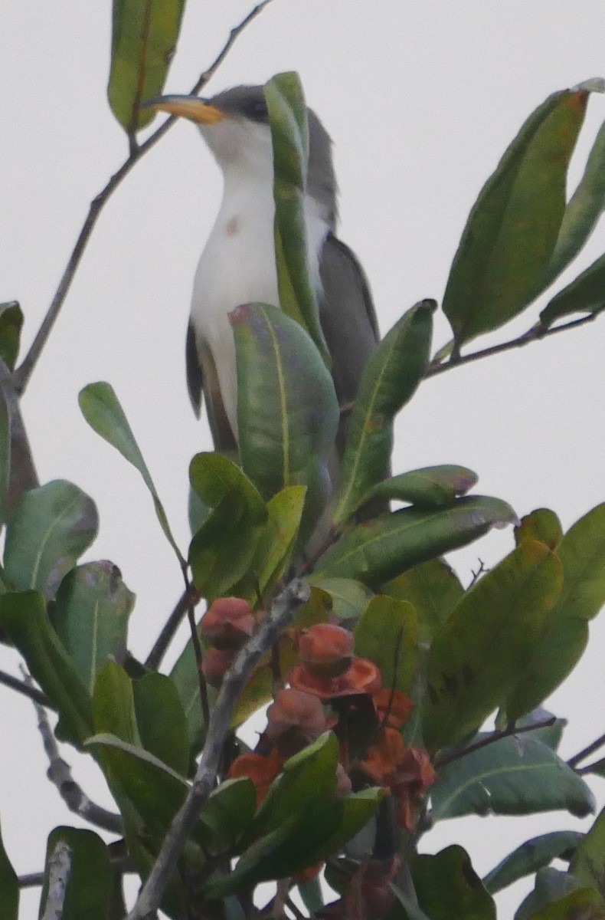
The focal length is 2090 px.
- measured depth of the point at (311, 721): 60.8 cm
